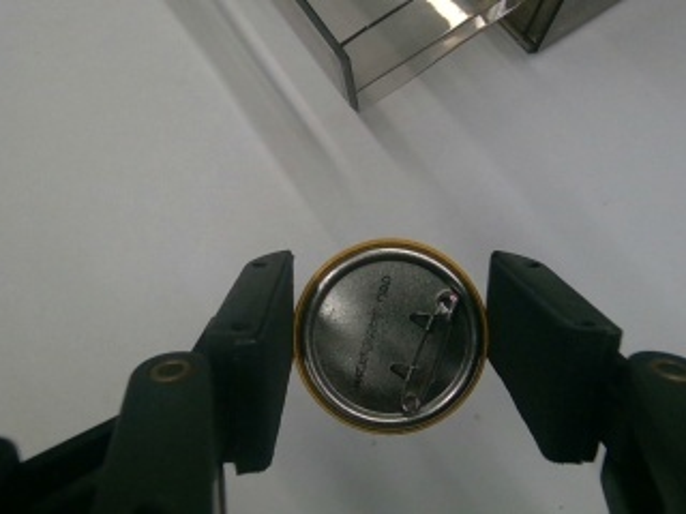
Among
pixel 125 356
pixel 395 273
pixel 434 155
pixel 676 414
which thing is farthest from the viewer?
pixel 434 155

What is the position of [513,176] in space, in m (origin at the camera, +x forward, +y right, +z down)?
(0.181, 0.067, -0.031)

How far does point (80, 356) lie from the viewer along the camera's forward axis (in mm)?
163

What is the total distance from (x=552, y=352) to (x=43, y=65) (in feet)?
0.737

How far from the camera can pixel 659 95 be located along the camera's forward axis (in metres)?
0.190

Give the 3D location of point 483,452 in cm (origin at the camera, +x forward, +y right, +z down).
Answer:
(15.3, 4.6, 6.5)

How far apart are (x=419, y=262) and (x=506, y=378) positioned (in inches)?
1.09

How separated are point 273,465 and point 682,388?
12.5 cm

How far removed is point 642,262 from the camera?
0.171 meters

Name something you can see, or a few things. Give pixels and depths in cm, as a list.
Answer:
- badge (391, 335): 8.6 cm

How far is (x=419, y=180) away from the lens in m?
0.180

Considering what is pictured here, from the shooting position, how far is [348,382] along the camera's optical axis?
0.281 feet

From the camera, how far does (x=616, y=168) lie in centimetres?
18.1

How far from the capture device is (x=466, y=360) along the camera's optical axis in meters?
0.085

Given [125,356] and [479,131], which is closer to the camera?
[125,356]

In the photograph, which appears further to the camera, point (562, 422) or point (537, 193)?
point (537, 193)

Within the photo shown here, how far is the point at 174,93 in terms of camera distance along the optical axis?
0.633 ft

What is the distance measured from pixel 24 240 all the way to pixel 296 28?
138mm
